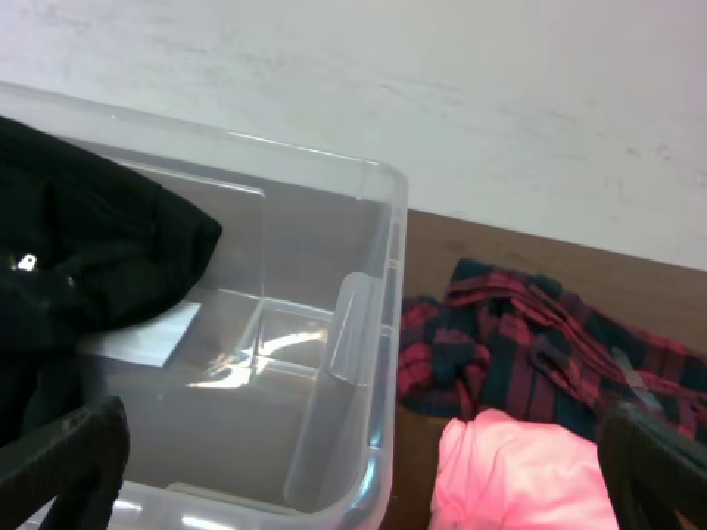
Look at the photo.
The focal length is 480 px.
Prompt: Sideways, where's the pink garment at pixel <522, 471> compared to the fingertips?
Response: Right 8.3cm

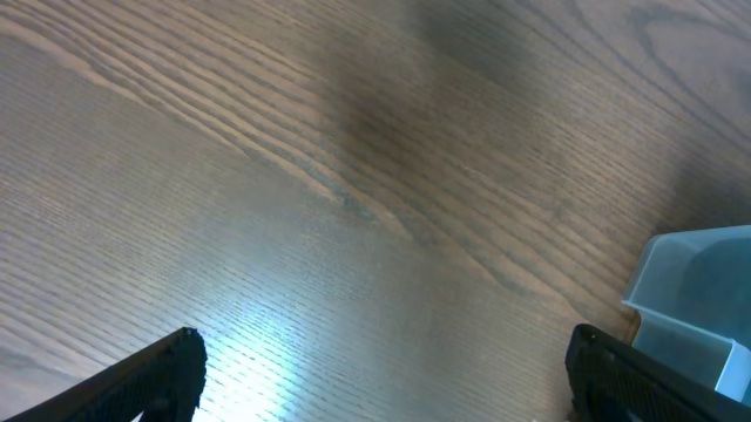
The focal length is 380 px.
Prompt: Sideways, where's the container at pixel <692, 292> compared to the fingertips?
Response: Right 19.4cm

